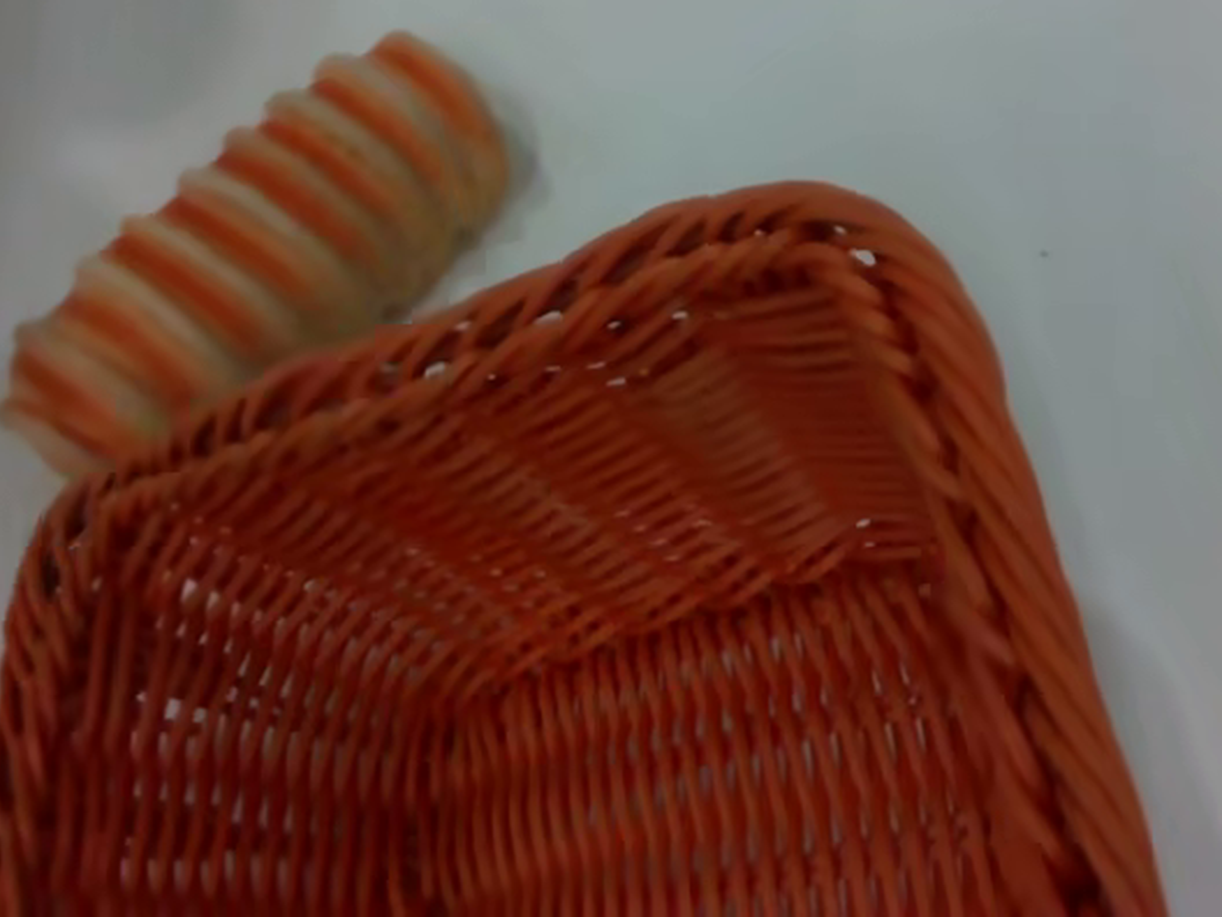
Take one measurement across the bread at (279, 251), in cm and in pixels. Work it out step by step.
Physical size ≈ 14.2 cm
Edges: (33, 448), (480, 91)
Apparent size = √((480 - 33)² + (448 - 91)²) = 572 px
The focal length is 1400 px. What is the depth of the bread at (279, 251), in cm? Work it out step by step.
Depth = focal length · physical size / apparent size = 1400 · 14.2 / 572 = 34.8 cm
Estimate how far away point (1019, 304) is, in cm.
37.8
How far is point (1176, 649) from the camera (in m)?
0.340
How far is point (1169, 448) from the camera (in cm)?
36.1
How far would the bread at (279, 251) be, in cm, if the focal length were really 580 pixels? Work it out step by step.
Depth = focal length · physical size / apparent size = 580 · 14.2 / 572 = 14.4 cm
